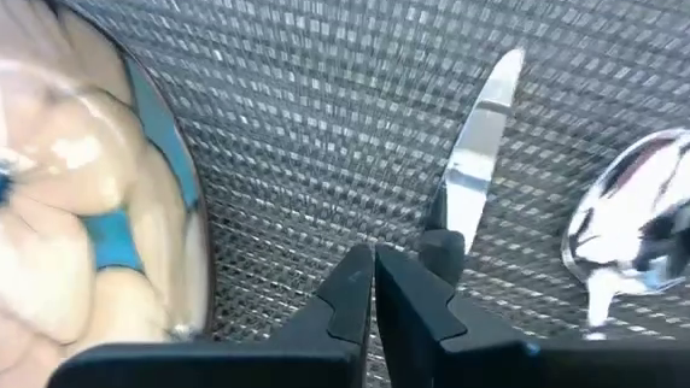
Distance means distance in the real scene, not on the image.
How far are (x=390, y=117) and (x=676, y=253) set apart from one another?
0.368 ft

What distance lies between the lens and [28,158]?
6.15 inches

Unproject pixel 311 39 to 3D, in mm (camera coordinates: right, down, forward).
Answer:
(-13, -61, 154)

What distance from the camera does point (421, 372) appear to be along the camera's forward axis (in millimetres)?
65

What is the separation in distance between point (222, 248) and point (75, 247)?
57 millimetres

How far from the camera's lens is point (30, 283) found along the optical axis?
157mm

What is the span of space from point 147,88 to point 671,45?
0.18 meters

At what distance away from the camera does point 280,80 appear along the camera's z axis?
0.512ft

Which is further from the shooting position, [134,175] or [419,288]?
[134,175]

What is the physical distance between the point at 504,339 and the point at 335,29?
0.430 feet

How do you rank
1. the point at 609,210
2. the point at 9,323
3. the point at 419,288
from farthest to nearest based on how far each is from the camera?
the point at 9,323 → the point at 609,210 → the point at 419,288

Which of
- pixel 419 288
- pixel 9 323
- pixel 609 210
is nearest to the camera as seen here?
pixel 419 288

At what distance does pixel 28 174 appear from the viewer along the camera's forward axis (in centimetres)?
15.6

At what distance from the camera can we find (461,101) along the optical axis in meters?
0.15

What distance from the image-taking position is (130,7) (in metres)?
0.16

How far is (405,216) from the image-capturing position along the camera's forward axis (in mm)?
152

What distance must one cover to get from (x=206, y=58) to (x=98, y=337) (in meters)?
0.12

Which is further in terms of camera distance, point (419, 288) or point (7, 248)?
point (7, 248)

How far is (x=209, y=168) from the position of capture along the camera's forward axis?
16.0 cm

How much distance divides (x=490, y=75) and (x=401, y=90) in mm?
33

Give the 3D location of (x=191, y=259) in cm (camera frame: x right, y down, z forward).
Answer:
(-5.4, 2.3, 13.8)

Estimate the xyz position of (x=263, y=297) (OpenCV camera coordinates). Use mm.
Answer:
(-33, 42, 158)

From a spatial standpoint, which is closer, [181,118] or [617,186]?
[617,186]
